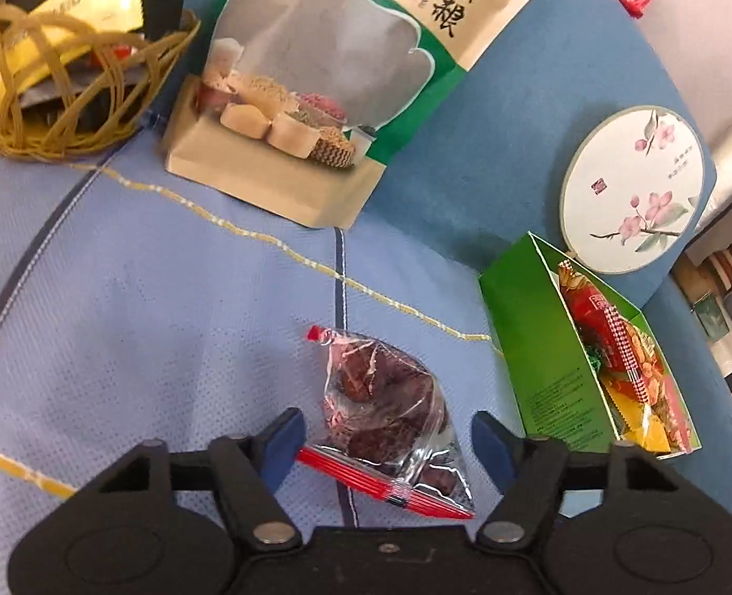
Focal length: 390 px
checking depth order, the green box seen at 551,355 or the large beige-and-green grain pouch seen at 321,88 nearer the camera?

The large beige-and-green grain pouch sits closer.

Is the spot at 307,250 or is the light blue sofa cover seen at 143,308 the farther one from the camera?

It would be the spot at 307,250.

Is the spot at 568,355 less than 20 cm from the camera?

nope

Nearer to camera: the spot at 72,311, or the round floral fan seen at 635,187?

The spot at 72,311 is nearer.

